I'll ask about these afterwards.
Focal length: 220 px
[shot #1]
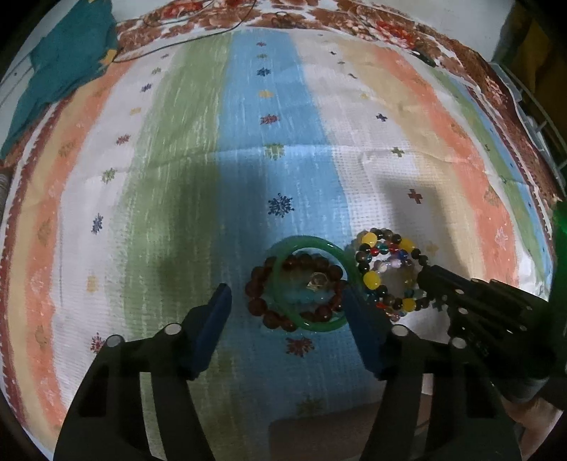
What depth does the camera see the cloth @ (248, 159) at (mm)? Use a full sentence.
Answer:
Relative to the camera, the cloth @ (248, 159) sits at a depth of 197 millimetres.
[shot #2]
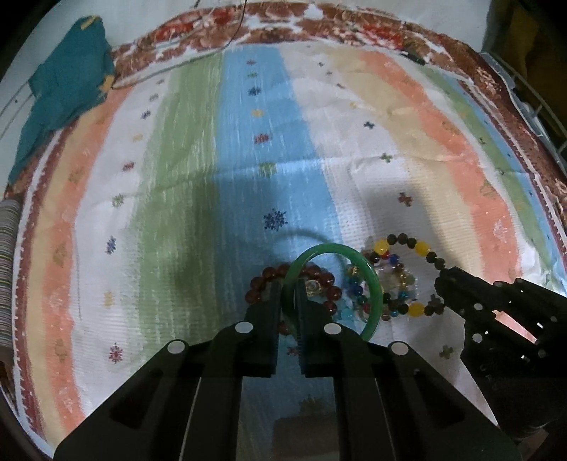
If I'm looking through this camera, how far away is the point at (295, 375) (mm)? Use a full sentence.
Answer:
From the lens, the point at (295, 375) is about 152 millimetres away.
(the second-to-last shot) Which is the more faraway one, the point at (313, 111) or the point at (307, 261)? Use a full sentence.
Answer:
Looking at the point at (313, 111) and the point at (307, 261), the one further back is the point at (313, 111).
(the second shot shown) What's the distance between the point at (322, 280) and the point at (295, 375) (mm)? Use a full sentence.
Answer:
The straight-line distance between the point at (322, 280) and the point at (295, 375) is 85 millimetres.
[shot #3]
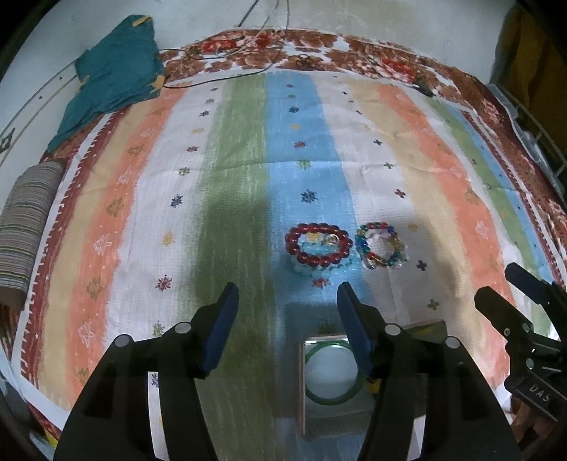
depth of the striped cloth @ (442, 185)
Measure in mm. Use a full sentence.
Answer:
The estimated depth of the striped cloth @ (442, 185) from the camera is 314 millimetres.
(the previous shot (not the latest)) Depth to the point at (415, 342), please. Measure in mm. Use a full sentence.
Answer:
In camera coordinates, the point at (415, 342) has a depth of 160 millimetres.
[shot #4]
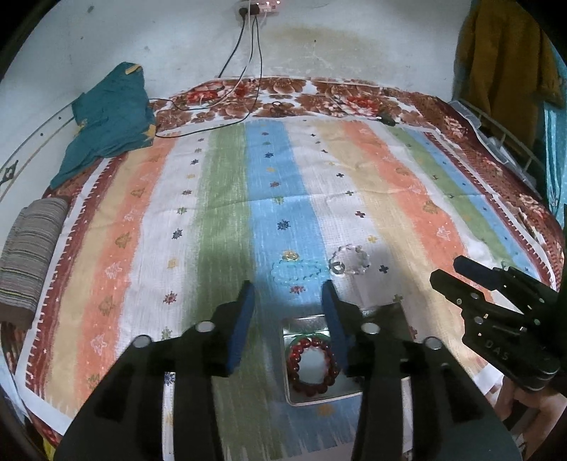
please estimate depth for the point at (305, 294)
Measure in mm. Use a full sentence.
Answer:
From the viewpoint of this photo, the point at (305, 294) is 291 millimetres away.
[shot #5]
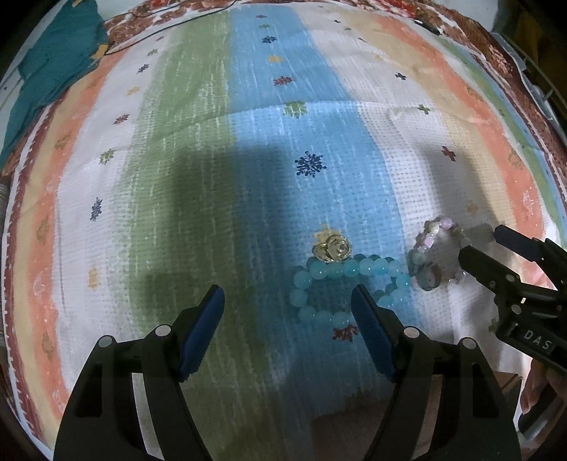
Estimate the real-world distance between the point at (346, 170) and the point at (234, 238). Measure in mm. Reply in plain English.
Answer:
Straight-line distance, the point at (346, 170) to the point at (234, 238): 93 millimetres.
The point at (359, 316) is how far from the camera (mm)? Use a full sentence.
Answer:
Along the camera's viewing axis, the point at (359, 316) is 100 millimetres out.
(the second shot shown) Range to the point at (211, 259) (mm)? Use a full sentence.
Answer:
The camera sees the point at (211, 259) at a depth of 186 millimetres.
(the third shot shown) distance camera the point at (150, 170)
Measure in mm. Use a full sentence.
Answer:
The picture puts the point at (150, 170) at a depth of 302 millimetres.
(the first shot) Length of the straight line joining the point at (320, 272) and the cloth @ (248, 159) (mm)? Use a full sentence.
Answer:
The distance separating the point at (320, 272) and the cloth @ (248, 159) is roughly 123 millimetres.
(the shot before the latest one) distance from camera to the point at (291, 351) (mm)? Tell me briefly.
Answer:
The point at (291, 351) sits 232 millimetres from the camera.
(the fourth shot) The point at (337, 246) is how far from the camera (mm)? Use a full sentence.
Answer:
The point at (337, 246) lies at roughly 342 millimetres from the camera.
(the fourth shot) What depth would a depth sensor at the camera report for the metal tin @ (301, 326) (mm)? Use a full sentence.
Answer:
The distance between the lens and the metal tin @ (301, 326) is 223 millimetres.
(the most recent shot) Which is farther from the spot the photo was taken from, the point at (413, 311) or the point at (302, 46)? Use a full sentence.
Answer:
Of the two, the point at (413, 311) and the point at (302, 46), the farther is the point at (302, 46).
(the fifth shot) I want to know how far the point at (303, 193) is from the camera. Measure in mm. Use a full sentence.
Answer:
The point at (303, 193) has a depth from the camera of 147 millimetres.
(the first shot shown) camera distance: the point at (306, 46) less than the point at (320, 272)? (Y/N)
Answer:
N.
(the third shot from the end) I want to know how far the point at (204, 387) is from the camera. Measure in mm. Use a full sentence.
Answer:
Seen from the camera, the point at (204, 387) lies at a depth of 168 millimetres.
